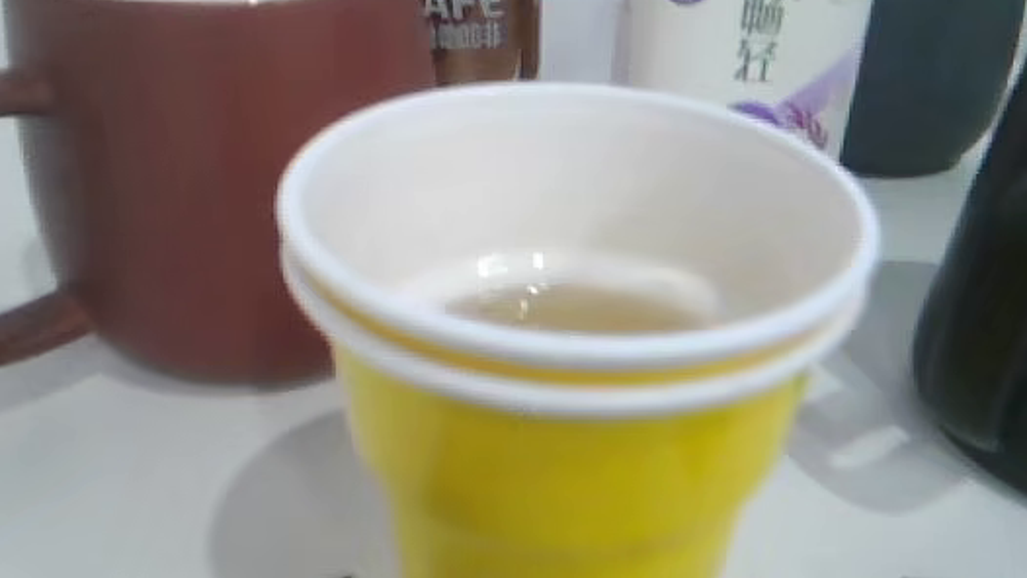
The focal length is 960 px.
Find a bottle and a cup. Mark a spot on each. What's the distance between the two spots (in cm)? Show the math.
Bottle: at (754, 34), depth ≈ 21.4 cm
Cup: at (569, 473), depth ≈ 9.9 cm
Offset in the image plane ≈ 9.5 cm
Depth offset = 21.4 - 9.9 = 11.5 cm
Distance = sqrt(offset in the image plane^2 + depth offset^2) = sqrt(9.5^2 + 11.5^2) = 14.9 cm
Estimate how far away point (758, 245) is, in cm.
13.3
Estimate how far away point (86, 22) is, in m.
0.170
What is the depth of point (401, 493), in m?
0.113
